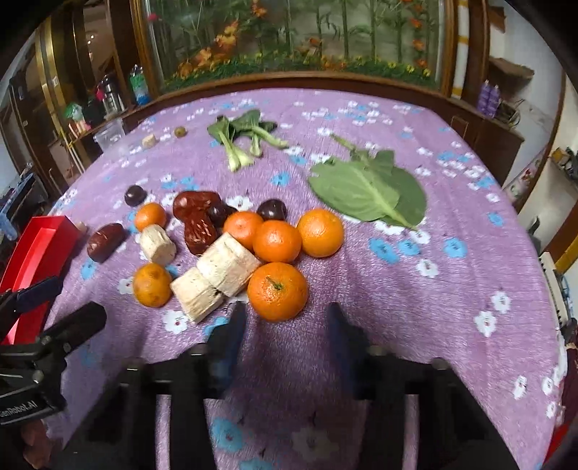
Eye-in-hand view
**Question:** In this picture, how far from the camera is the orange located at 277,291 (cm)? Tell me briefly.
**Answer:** In camera coordinates, the orange located at 277,291 has a depth of 12.2 cm.

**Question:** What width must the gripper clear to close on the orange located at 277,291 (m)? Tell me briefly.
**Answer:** The real-world width of the orange located at 277,291 is close to 0.035 m.

